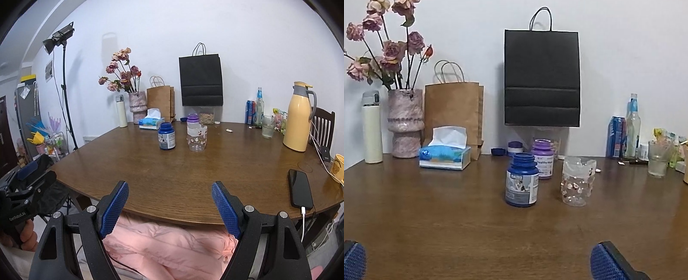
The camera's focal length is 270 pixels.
Question: Could you figure out which of the brown table at column 462, row 245 and the dark blue jar at column 521, row 186 is farther away?
(1) the brown table
(2) the dark blue jar
Answer: (2)

Question: Camera distance of the tissue box at column 445, row 154?
(1) 248 millimeters
(2) 727 millimeters
(3) 145 millimeters
(4) 424 millimeters
Answer: (2)

Question: At what distance from the camera does the point at column 354, row 63 appear?
(1) 3010 millimeters
(2) 1833 millimeters
(3) 1116 millimeters
(4) 679 millimeters
Answer: (4)

Question: Say how much deeper the point at column 680, row 42 sits than the point at column 454, row 201.
(1) 717 millimeters
(2) 495 millimeters
(3) 236 millimeters
(4) 342 millimeters
Answer: (2)

Question: Which one is more distant from the lens: the point at column 578, row 232 or the point at column 551, row 213?
(1) the point at column 551, row 213
(2) the point at column 578, row 232
Answer: (1)

Question: Which would the camera see as farther away: the point at column 447, row 70 or the point at column 566, row 178?
(1) the point at column 566, row 178
(2) the point at column 447, row 70
Answer: (2)

Question: distance from the point at column 578, row 232 to the tissue box at column 445, row 154?
(1) 451 millimeters
(2) 735 millimeters
Answer: (1)

